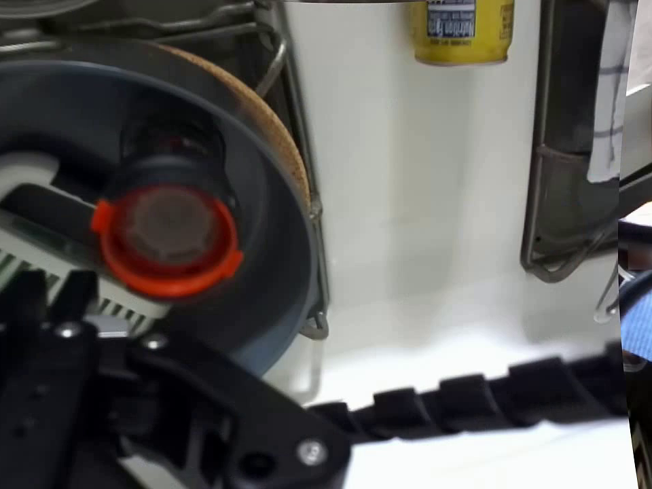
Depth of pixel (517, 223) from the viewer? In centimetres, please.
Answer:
35 centimetres.
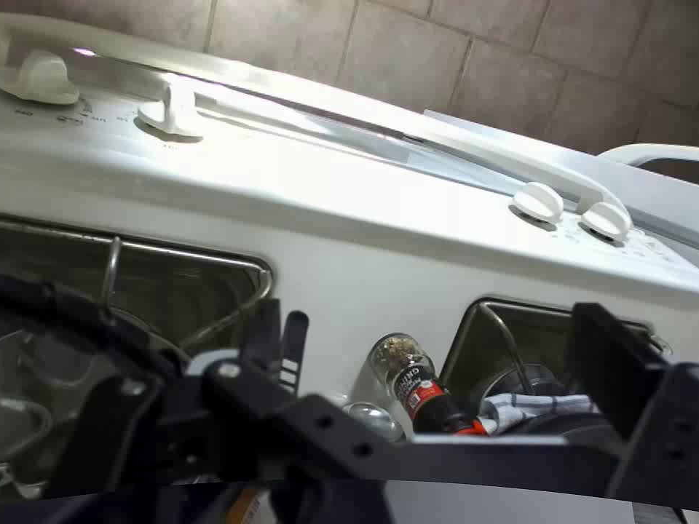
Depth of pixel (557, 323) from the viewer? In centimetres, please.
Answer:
50 centimetres.
